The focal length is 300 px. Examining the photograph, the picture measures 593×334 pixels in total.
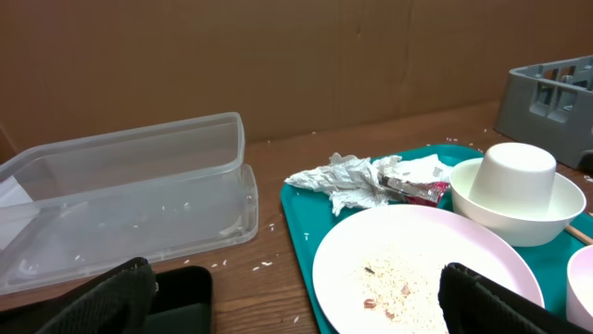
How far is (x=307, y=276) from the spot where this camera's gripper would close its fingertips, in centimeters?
20.9

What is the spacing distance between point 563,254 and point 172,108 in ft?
1.939

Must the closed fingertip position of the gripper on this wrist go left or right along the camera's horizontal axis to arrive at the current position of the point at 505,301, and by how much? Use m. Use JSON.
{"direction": "right", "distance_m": 0.049}

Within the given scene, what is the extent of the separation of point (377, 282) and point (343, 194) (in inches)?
5.17

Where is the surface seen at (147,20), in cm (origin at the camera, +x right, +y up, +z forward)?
(-24.3, 23.8, 48.3)

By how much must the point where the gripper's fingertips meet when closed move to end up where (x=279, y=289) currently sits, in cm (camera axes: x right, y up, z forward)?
(-1.7, -8.6, 20.1)

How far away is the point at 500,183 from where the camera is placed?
0.294m

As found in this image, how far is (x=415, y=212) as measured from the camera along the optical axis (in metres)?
0.333

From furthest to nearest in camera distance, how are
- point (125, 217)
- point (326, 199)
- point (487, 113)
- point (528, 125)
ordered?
point (487, 113) > point (528, 125) > point (326, 199) > point (125, 217)

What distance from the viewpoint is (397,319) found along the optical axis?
246 millimetres

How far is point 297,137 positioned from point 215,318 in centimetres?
40.7

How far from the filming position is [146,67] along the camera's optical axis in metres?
0.516

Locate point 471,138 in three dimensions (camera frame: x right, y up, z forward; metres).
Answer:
(0.304, 0.052, 0.524)

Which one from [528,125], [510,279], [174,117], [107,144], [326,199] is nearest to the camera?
[510,279]

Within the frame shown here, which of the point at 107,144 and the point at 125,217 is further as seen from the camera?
the point at 107,144

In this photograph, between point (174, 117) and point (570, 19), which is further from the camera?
point (570, 19)

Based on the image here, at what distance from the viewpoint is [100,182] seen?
461 mm

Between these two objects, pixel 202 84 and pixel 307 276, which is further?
pixel 202 84

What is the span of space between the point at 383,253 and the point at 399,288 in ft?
0.136

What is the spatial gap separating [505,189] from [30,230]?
1.594 feet

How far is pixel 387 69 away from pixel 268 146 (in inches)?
11.02

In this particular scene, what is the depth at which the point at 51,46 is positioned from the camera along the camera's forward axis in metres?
0.478

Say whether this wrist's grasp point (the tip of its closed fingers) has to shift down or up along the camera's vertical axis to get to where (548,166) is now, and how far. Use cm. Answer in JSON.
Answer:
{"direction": "up", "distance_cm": 3.5}

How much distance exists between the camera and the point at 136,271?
8.6 centimetres

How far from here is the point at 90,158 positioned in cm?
44.3

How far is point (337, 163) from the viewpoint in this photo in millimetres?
428

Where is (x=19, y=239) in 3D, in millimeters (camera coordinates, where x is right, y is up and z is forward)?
(-295, -76, 317)
